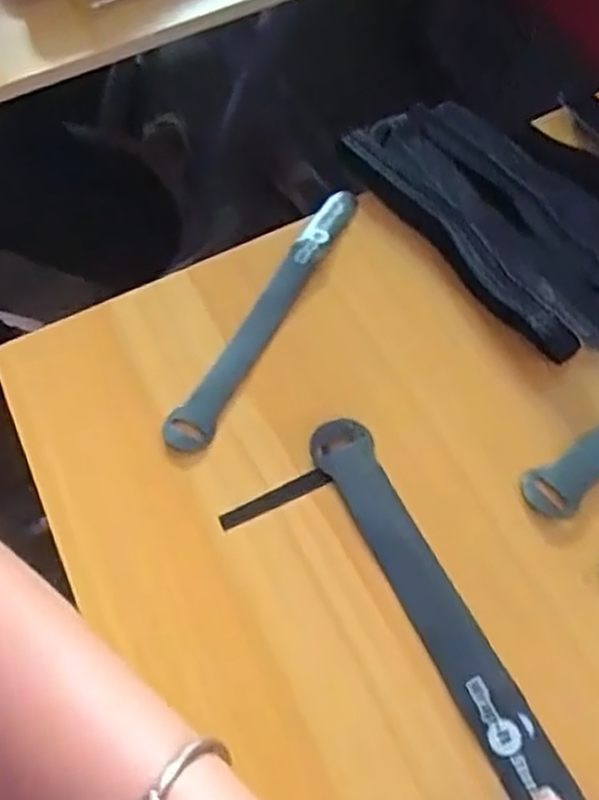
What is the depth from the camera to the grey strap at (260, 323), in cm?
44.9
